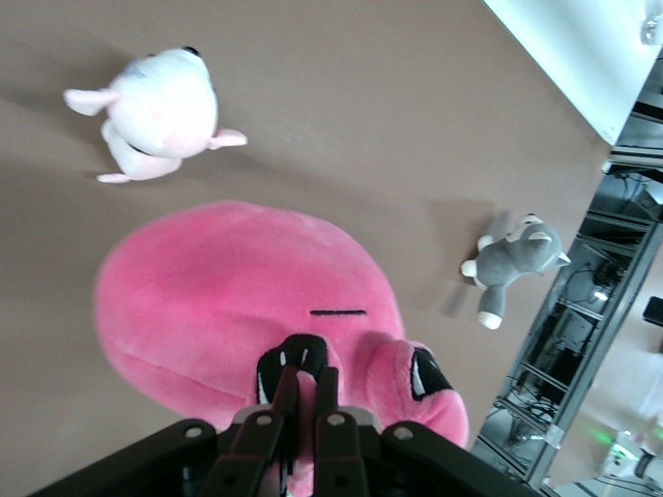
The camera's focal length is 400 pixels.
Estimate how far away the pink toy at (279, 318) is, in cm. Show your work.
Real size ≈ 15.6 cm
Edge pixels: (95, 305), (402, 327)
Size in pixels = √((402 − 95)² + (327 − 305)²) = 308 px
Depth = focal length × real size ÷ size in pixels = 400 × 15.6 ÷ 308 = 20.3 cm
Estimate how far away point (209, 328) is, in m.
0.188
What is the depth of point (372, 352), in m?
0.203
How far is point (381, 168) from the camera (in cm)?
73.6
